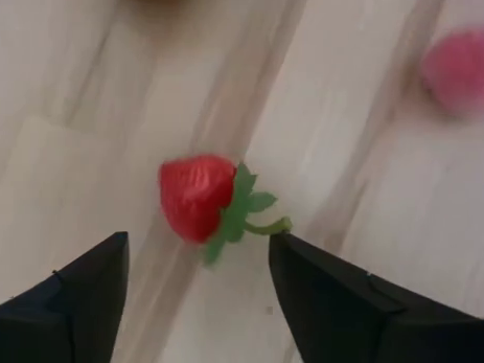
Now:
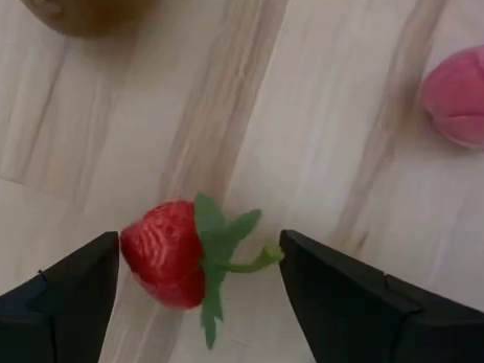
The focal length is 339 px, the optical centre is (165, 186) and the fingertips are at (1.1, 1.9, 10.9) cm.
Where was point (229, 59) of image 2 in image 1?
[261, 26]
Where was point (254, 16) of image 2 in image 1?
out of view
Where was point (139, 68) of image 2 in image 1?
[180, 33]
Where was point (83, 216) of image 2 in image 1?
[122, 160]
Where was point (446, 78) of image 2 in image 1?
[444, 53]
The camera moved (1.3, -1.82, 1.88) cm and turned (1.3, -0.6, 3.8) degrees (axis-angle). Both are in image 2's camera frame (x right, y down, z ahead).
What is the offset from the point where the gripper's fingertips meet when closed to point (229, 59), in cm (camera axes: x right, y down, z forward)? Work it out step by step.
Same point in image 1: (261, 26)
Lens distortion: small
Without the rotation = (261, 26) rotated by (-1.3, 0.6, -3.8) degrees = (253, 29)
Shift in y = 29 - 59 = -30 px
Pixels from centre = 29 - 186 = -157 px
Depth = (focal length * move down - pixels from centre * move ahead) / shift = (339 * (-1.82) - (-157) * 1.88) / (-30) = (-616.98 - (-295.16)) / (-30) = -321.82 / (-30) = 10.7 cm
Right of the camera = (x - centre x) * depth / focal length = (229 - 165) * 10.7 / 339 = 2.0 cm
Down from the camera = (y - centre y) * depth / focal length = (59 - 186) * 10.7 / 339 = -4.0 cm
From the fingertips = (right, down, depth) - fingertips = (2.0, -4.0, 10.7) - (1.1, 1.9, 10.9) = (0.9, -5.9, -0.2) cm
If I closed now, would that point be between the fingertips? no
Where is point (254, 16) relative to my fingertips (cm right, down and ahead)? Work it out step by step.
Same point in image 1: out of view, so can't triangulate
Depth by eye: about 11.6 cm
Right of the camera = (x - centre x) * depth / focal length = (254 - 165) * 11.6 / 339 = 3.0 cm
Down from the camera = (y - centre y) * depth / focal length = (16 - 186) * 11.6 / 339 = -5.8 cm
From the fingertips = (right, down, depth) - fingertips = (3.0, -5.8, 11.6) - (1.1, 1.9, 10.9) = (1.9, -7.7, 0.7) cm
If I closed now, would that point be between the fingertips? no
